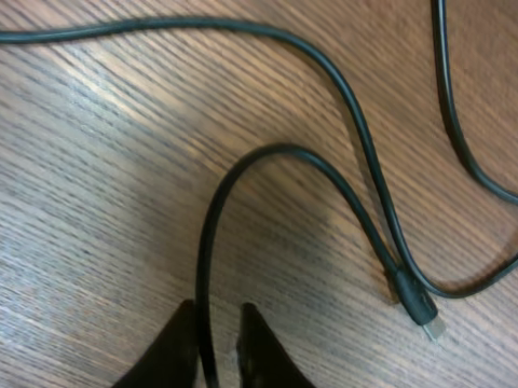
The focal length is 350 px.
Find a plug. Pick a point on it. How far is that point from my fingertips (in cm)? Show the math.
Where the fingertips would meet: pixel (219, 318), depth ≈ 9.5 cm
Plug: pixel (412, 294), depth ≈ 13.0 cm
Forward = object depth − fingertip depth = 13.0 − 9.5 = 3.5 cm
Right of the fingertips ≈ 7.2 cm
Down from the fingertips ≈ 0.4 cm
Distance = √(forward² + right² + down²) = √(3.5² + 7.2² + 0.4²) = 8.0 cm
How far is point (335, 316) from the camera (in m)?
0.131
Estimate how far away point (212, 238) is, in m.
0.118
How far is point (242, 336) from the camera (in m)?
0.081
